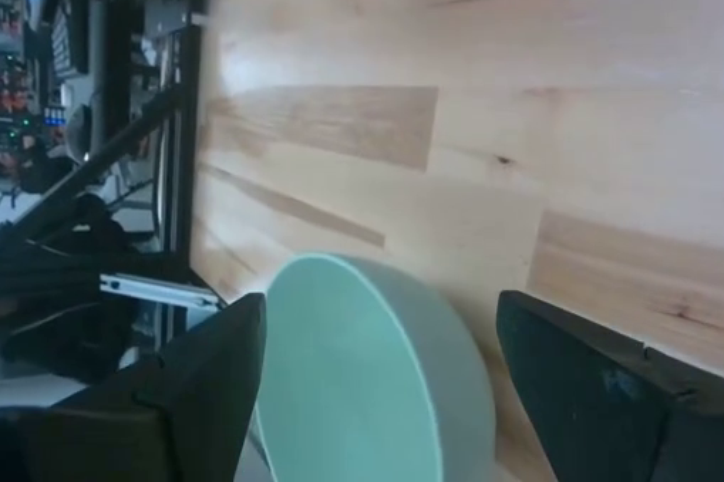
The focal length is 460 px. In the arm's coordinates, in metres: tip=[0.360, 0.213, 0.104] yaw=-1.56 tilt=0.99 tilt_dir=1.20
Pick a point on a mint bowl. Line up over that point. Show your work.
Mint bowl: at (379, 368)
Spot straight below the gripper: (615, 269)
Gap right in the picture ≈ -0.111 m
Gap up in the picture ≈ -0.066 m
Picture right, in the arm's axes = (cos(yaw), sin(yaw)) = (cos(-1.56), sin(-1.56)) = (0.011, -1.000)
Picture up, in the arm's axes = (-sin(yaw), cos(yaw)) = (1.000, 0.011)
Move = gap right × picture right + gap up × picture up = -0.111 × (0.011, -1.000) + (-0.066) × (1.000, 0.011) = (-0.067, 0.110) m
Goal = tip + move = (0.360, 0.213) + (-0.067, 0.110) = (0.293, 0.323) m
Distance to move = √((-0.067)² + 0.110²) = 0.129 m
Lined up to begin with (within 0.02 m)? 0.129 ≥ 0.02, so no
